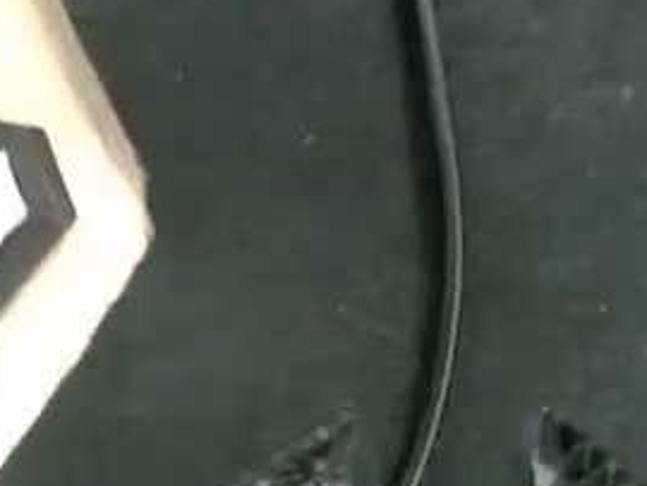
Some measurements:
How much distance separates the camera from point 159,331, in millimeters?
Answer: 154 mm
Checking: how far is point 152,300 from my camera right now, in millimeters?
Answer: 154 mm
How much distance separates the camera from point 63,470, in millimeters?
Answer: 157 mm
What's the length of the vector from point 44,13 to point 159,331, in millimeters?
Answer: 46 mm
